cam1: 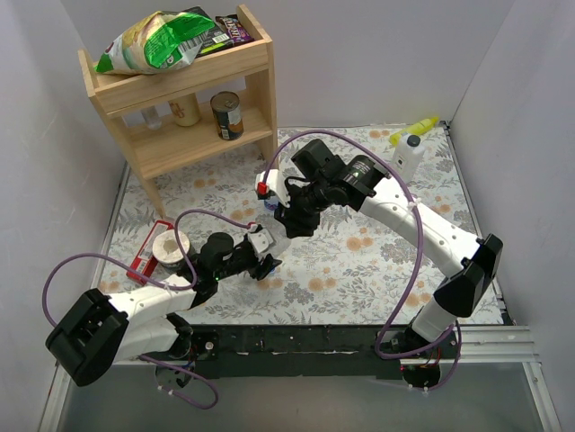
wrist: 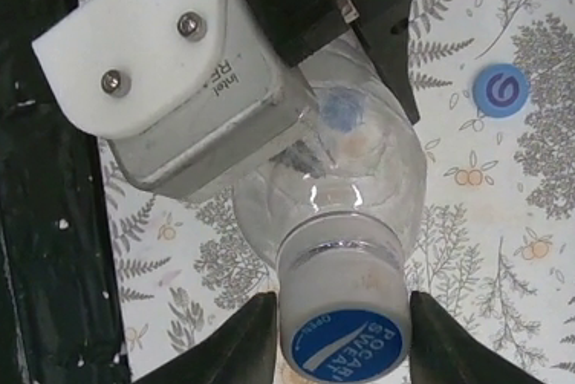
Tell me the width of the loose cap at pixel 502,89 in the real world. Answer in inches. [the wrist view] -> 1.2
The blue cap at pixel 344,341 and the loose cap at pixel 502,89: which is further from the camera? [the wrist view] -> loose cap
